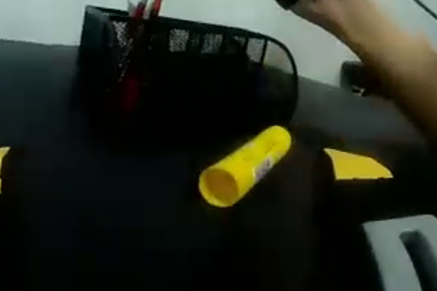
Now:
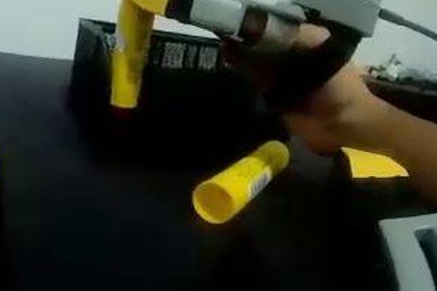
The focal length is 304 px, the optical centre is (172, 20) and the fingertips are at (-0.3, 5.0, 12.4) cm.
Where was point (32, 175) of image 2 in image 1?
[42, 164]
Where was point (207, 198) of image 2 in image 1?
[212, 182]
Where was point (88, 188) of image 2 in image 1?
[97, 175]
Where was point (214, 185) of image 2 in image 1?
[219, 170]
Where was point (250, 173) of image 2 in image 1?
[254, 158]
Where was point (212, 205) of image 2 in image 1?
[218, 189]
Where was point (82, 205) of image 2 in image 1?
[92, 192]
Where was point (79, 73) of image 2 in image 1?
[86, 60]
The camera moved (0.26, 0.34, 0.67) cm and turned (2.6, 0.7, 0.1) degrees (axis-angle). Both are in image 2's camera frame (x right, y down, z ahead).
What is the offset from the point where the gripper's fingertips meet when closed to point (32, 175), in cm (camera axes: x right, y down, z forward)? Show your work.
Same point in image 1: (42, 164)
Lens distortion: too large to triangulate
Depth ~ 16.3 cm
Right of the camera ~ -9.1 cm
Down from the camera ~ 10.0 cm
Offset = (right, down, depth) - fingertips = (-9.1, 10.0, 16.3) - (-0.3, 5.0, 12.4) = (-8.8, 5.0, 3.9) cm
Between the fingers? no
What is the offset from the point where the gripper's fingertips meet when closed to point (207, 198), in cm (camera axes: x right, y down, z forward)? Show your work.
Same point in image 1: (212, 182)
Lens distortion: too large to triangulate
Depth ~ 15.9 cm
Right of the camera ~ 2.1 cm
Down from the camera ~ 10.7 cm
Offset = (right, down, depth) - fingertips = (2.1, 10.7, 15.9) - (-0.3, 5.0, 12.4) = (2.4, 5.7, 3.5) cm
Between the fingers? no
